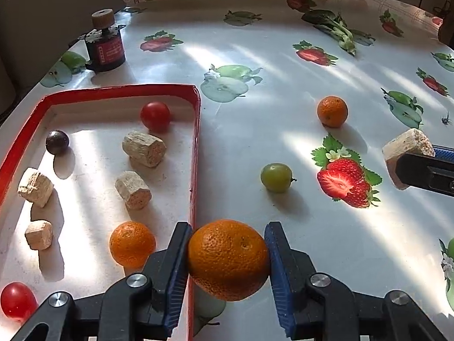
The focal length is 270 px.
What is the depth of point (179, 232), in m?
0.109
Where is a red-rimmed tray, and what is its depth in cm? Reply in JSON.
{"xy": [87, 207], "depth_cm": 21.6}
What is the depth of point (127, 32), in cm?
46.6
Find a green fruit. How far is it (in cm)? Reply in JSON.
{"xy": [275, 176], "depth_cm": 22.6}
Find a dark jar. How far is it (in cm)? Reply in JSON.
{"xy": [104, 42], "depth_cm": 33.7}
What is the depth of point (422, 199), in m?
0.234
